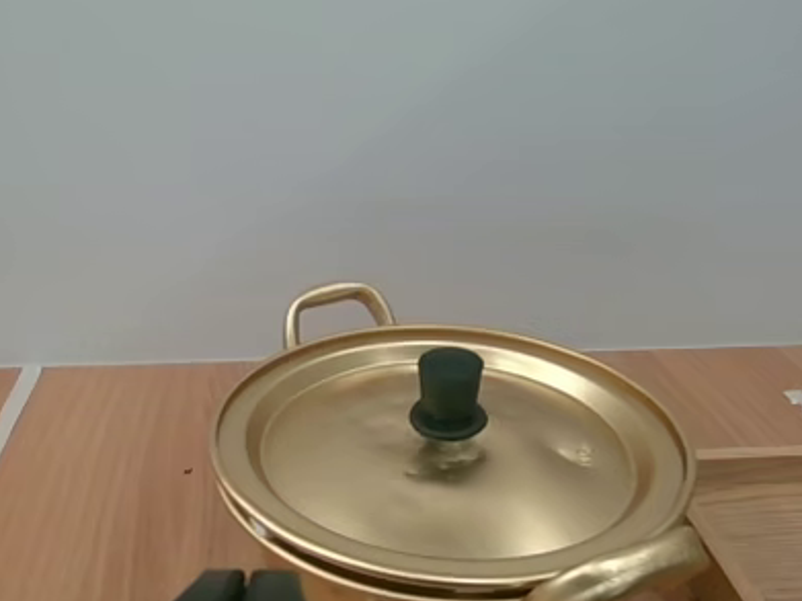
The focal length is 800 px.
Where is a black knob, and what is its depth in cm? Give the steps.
Pixel: (448, 413)
Edge pixels: (449, 347), (449, 439)
Apparent size = 439 - 347 = 92 px
Actual size ~ 3.2 cm
Depth = focal length * actual size / apparent size = 800 * 3.2 / 92 = 27.8 cm
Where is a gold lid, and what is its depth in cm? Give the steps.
Pixel: (579, 470)
Edge pixels: (221, 417), (688, 498)
Apparent size = sqrt((688 - 221)**2 + (498 - 417)**2) = 474 px
Actual size ~ 16.4 cm
Depth = focal length * actual size / apparent size = 800 * 16.4 / 474 = 27.7 cm
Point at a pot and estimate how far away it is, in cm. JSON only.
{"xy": [466, 487], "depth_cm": 25.8}
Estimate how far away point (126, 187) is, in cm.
43.8
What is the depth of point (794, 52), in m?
0.42
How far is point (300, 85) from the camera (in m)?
0.41
